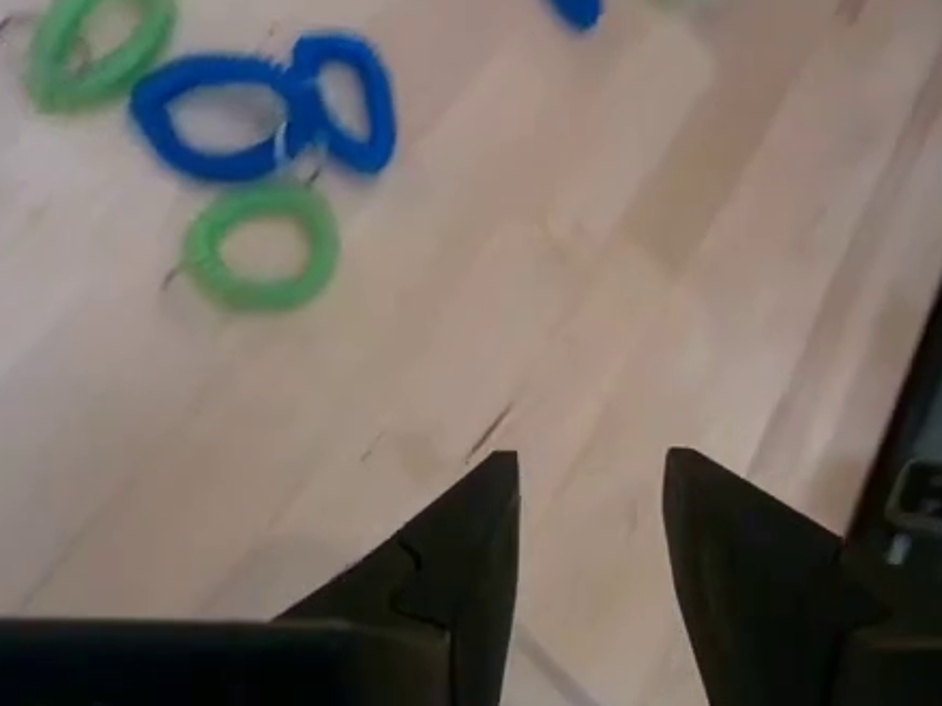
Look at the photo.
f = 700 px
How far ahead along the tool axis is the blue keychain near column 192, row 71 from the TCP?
16cm
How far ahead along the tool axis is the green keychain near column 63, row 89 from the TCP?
14cm
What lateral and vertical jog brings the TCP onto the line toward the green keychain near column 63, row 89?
15cm to the left / 6cm up
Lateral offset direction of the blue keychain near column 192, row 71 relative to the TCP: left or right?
Left
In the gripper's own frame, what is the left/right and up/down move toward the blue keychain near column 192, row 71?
12cm to the left / 7cm up
